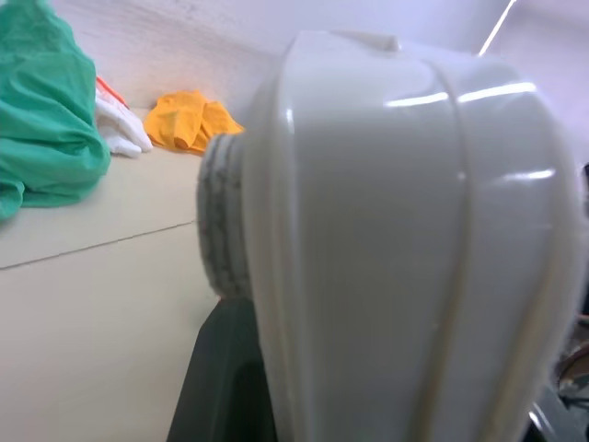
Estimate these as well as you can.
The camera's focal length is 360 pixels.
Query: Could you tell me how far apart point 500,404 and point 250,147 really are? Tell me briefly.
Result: I get 2.4 inches.
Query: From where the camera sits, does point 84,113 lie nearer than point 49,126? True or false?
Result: false
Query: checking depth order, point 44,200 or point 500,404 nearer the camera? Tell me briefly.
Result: Point 500,404 is closer.
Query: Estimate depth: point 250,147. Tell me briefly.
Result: The camera is 2.4 inches from point 250,147.
